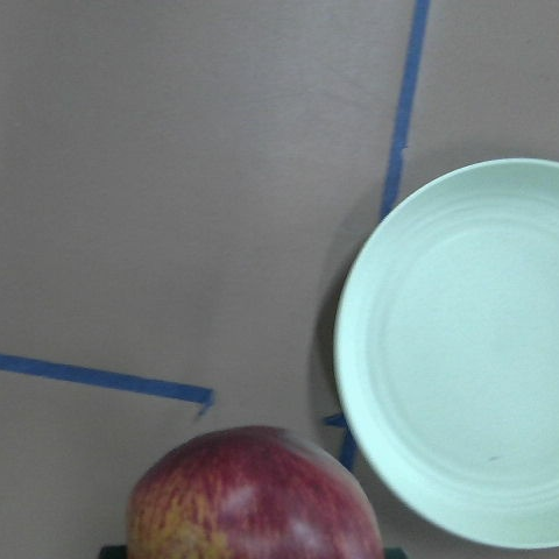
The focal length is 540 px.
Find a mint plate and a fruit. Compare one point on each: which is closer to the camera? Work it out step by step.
Mint plate: pixel (465, 351), depth ≈ 34.1 cm
Fruit: pixel (255, 495), depth ≈ 14.6 cm
Comparison: 14.6 < 34.1
Answer: fruit
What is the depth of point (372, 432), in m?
0.320
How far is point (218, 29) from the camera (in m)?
0.360
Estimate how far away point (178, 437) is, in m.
0.340
